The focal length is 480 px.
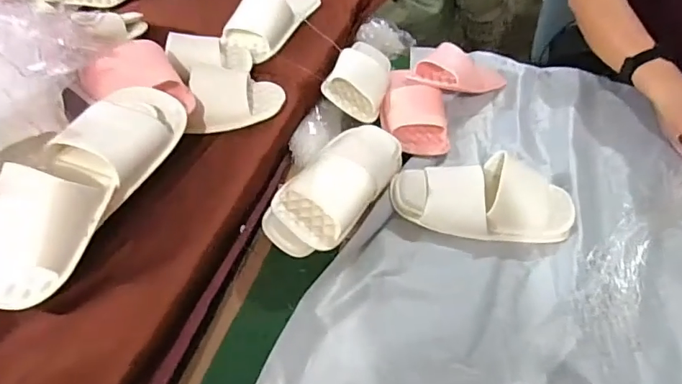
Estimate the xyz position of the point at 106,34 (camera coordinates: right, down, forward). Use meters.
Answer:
(-0.331, -0.223, 0.685)

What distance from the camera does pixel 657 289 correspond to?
1.917 ft

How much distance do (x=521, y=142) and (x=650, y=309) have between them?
30.7 cm

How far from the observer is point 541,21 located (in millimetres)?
1302

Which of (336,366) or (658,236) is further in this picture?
(658,236)

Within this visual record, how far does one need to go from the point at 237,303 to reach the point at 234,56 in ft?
1.193

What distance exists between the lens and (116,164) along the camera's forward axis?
0.450 metres

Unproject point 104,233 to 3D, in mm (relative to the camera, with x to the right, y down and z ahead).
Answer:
(-226, 40, 464)

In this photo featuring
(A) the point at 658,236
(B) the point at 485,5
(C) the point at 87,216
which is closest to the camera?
(C) the point at 87,216

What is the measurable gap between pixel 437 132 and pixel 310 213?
0.279m

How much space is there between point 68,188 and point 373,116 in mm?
452

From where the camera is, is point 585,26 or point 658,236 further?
point 585,26

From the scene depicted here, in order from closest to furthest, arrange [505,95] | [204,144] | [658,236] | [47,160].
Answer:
[47,160]
[204,144]
[658,236]
[505,95]

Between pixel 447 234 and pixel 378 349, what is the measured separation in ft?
0.607

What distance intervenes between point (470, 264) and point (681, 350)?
0.236m

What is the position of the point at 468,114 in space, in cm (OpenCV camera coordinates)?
(21.6, -13.1, 82.1)

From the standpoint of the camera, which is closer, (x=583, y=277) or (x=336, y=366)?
(x=336, y=366)

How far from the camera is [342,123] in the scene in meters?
0.731

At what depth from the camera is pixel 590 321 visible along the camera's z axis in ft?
1.766

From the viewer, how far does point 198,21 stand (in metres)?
0.803

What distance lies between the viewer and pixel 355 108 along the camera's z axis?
0.735 m

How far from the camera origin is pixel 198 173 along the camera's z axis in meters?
0.546

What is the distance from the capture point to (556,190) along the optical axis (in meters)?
0.647
